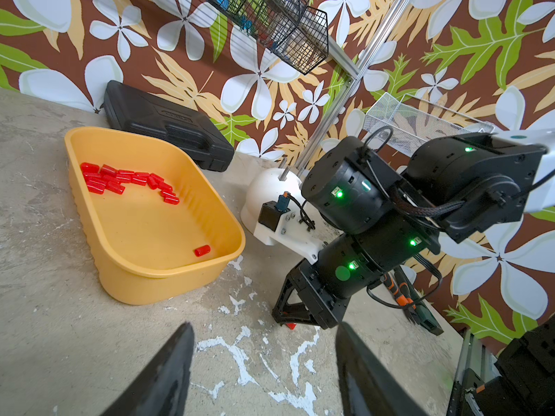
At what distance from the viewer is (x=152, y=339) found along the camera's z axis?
219 millimetres

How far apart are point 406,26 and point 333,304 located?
3.026 ft

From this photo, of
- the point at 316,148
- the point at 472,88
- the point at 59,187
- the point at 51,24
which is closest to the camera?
the point at 59,187

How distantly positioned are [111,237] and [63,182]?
0.348 feet

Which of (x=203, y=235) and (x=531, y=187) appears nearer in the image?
(x=531, y=187)

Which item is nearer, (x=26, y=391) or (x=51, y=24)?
(x=26, y=391)

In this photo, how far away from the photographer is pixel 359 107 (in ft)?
2.879

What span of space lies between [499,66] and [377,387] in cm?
87.2

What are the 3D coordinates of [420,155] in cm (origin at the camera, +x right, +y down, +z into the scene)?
(13.9, -4.8, 23.3)

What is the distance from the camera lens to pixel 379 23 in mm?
799

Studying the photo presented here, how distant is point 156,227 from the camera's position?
1.041 ft

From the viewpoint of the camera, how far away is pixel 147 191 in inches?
14.24

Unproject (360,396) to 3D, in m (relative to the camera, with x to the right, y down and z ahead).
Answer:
(0.027, 0.057, 0.078)

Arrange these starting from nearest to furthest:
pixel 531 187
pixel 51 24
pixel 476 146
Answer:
pixel 531 187 < pixel 476 146 < pixel 51 24

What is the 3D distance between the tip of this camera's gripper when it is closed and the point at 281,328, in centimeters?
24.1

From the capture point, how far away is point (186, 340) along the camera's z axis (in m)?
0.085

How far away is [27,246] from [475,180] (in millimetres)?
397

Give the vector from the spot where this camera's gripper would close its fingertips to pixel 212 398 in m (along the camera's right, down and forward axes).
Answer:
(-0.056, 0.113, 0.117)

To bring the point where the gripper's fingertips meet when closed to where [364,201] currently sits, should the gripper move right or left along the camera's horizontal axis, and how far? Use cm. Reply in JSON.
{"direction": "right", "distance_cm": 7.7}

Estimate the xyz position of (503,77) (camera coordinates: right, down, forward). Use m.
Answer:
(0.578, -0.315, 0.619)

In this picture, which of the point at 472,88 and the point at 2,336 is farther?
the point at 472,88

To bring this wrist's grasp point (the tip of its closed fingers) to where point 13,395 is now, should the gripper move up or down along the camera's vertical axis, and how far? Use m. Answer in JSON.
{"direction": "down", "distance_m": 0.068}

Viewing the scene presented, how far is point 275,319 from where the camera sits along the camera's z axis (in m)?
0.315

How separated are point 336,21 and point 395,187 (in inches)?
28.00

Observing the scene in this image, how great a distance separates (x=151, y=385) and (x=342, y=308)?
0.229 m

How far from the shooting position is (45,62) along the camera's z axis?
0.400m

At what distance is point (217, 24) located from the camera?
0.522 m
